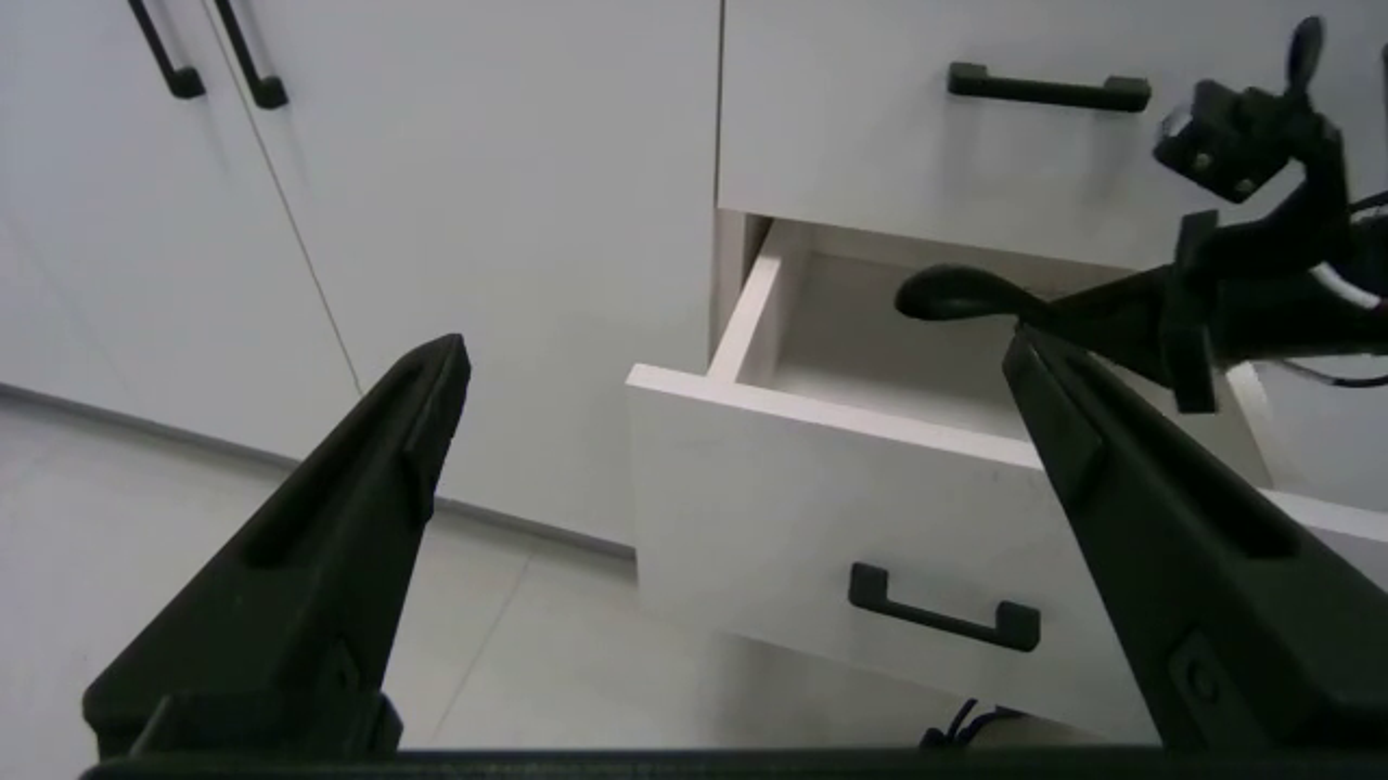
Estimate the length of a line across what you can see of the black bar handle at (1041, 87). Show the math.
True size: about 10.3 cm
Endpoints: (948, 79), (1151, 97)
Apparent size = sqrt((1151 - 948)^2 + (97 - 79)^2) = 204 px
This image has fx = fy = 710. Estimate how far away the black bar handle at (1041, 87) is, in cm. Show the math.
Depth = focal length * true size / apparent size = 710 * 10.3 / 204 = 35.8 cm
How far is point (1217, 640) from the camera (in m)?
0.079
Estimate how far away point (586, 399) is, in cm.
64.6
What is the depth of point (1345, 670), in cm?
6.6
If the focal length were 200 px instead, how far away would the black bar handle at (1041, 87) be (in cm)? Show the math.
Depth = focal length * true size / apparent size = 200 * 10.3 / 204 = 10.1 cm
